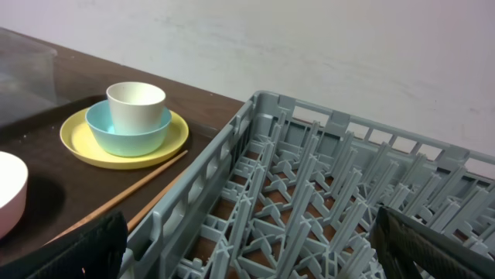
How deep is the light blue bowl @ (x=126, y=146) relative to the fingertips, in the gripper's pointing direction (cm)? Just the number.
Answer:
23.6
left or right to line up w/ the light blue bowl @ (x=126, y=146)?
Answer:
left
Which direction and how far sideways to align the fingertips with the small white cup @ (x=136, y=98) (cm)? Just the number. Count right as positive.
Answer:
-16.2
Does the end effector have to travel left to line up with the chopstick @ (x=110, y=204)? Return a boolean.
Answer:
true
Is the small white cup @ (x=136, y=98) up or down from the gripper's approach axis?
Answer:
down
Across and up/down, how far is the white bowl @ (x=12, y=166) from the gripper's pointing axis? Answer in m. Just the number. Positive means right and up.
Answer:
-0.247, -0.065
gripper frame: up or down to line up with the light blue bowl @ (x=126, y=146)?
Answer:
down
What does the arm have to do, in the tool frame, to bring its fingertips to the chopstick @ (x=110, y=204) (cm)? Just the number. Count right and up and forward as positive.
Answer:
-15.6, -11.7, 15.7
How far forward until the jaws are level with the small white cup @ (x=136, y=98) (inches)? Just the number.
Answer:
11.3
